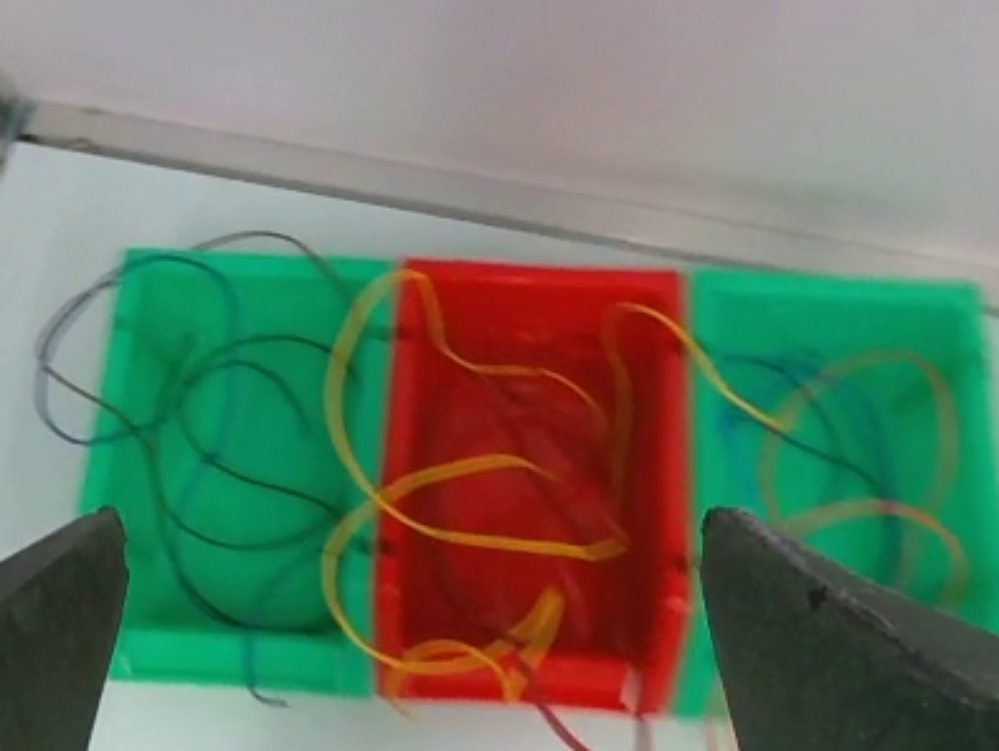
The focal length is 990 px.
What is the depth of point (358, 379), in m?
0.413
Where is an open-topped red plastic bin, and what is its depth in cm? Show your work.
Pixel: (556, 320)
Endpoints: (527, 695), (547, 267)
Apparent size = √((547 − 527)² + (695 − 267)²) = 428 px
Physical size ≈ 17.6 cm
Distance from the camera = focal length × physical size / apparent size = 990 × 17.6 / 428 = 40.7 cm
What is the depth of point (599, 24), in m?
0.400
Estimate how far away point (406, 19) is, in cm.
42.3
